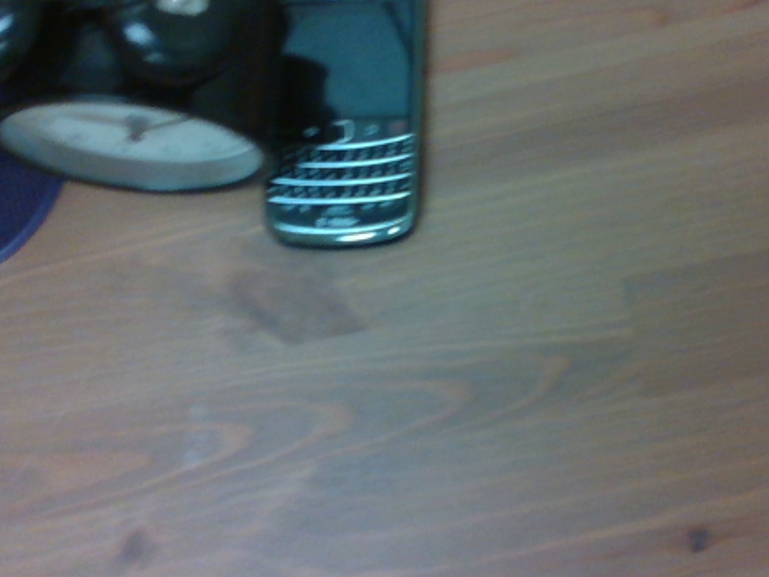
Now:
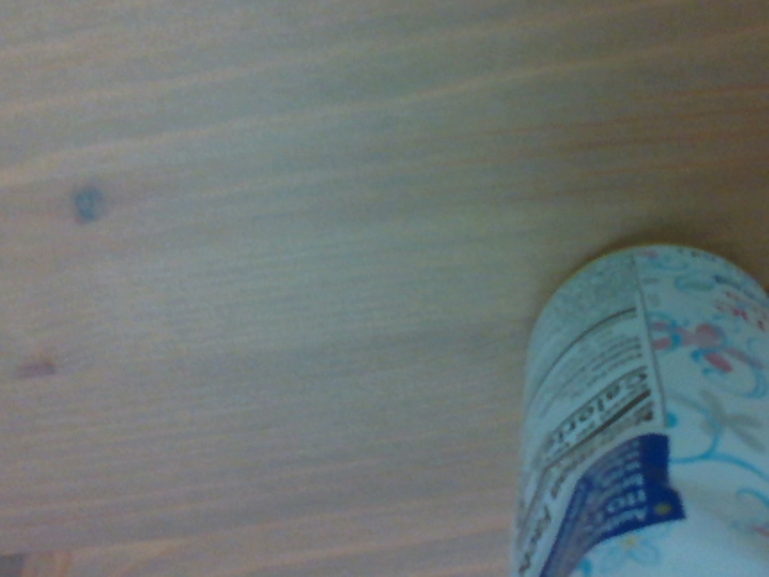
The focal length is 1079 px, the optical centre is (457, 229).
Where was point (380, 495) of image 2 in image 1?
out of view
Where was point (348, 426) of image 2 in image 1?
out of view
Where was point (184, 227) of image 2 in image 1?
[763, 555]
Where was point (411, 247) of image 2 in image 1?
out of view
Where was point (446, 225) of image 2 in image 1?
out of view
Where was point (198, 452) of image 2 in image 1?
out of view
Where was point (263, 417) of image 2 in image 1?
out of view
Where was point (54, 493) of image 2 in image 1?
out of view
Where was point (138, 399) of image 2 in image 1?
out of view
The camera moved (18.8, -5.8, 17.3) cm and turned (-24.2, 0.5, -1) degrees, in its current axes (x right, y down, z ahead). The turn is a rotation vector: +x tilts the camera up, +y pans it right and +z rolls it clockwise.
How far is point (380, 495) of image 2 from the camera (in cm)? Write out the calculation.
Match in image 1: out of view, so can't triangulate
Depth by eye ≈ 29.9 cm
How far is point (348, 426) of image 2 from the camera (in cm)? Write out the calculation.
Match in image 1: out of view, so can't triangulate
Depth by eye ≈ 29.3 cm
